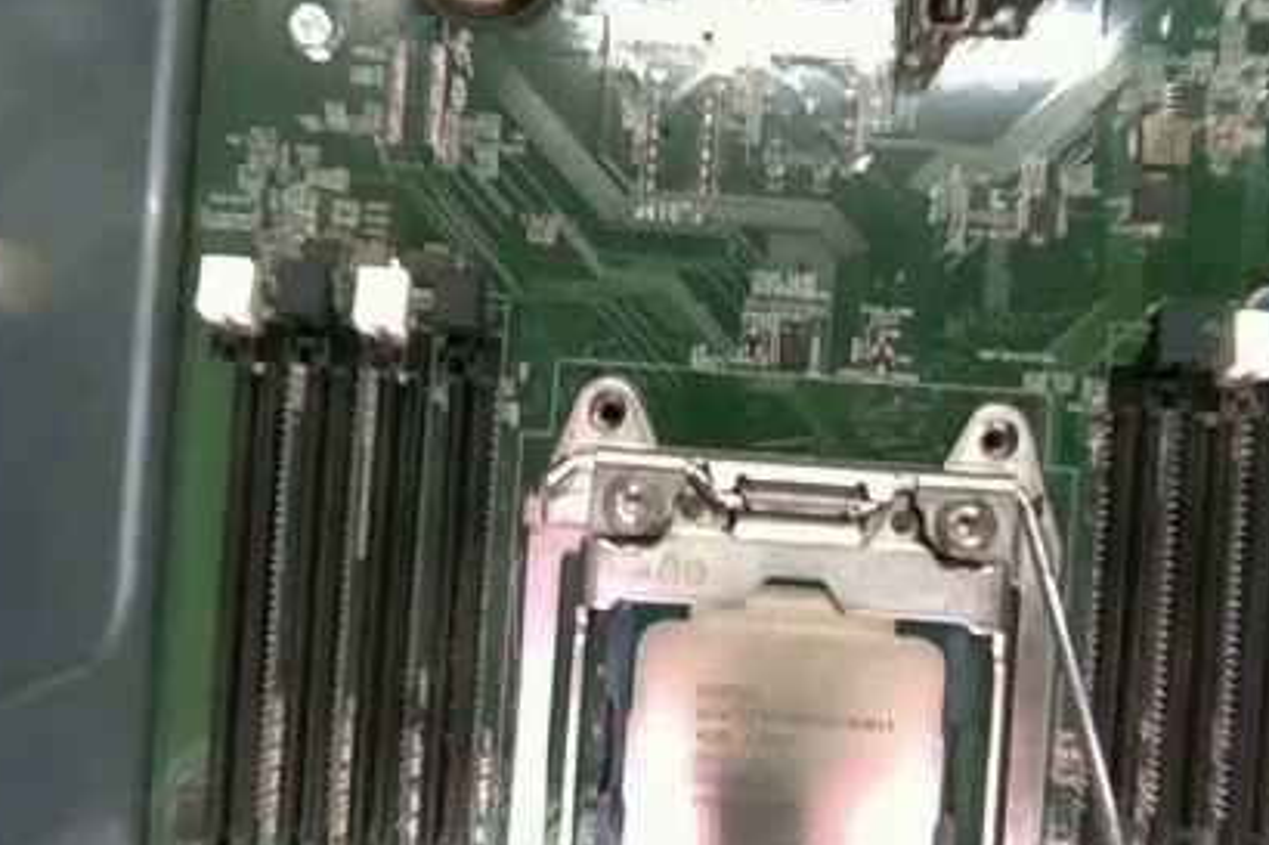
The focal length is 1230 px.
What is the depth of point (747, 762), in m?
0.168
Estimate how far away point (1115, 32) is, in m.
0.177
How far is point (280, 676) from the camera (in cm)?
17.5
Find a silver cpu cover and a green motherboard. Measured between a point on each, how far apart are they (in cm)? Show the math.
Silver cpu cover: pixel (803, 589), depth ≈ 16.9 cm
Green motherboard: pixel (914, 100), depth ≈ 17.7 cm
Gap in the image plane ≈ 7.1 cm
Depth gap = 17.7 − 16.9 = 0.8 cm
Distance = √(gap in the image plane² + depth gap²) = √(7.1² + 0.8²) = 7.1 cm
